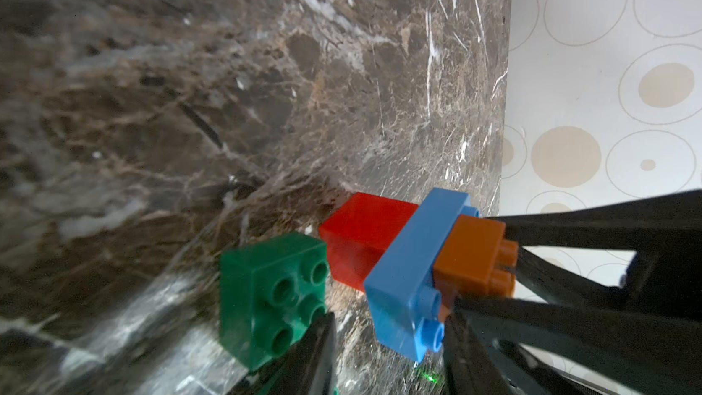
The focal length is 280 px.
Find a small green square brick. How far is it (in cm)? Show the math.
Location: (268, 291)
Opposite edges: (220, 301), (325, 302)
Size in the image = √((325 − 220)² + (302 − 301)²) = 105 px
Actual size ≈ 3.5 cm
Depth = focal length × actual size / size in the image = 280 × 3.5 / 105 = 9.3 cm
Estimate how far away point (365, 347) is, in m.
0.181
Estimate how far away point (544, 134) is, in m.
0.509
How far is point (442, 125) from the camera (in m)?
0.247
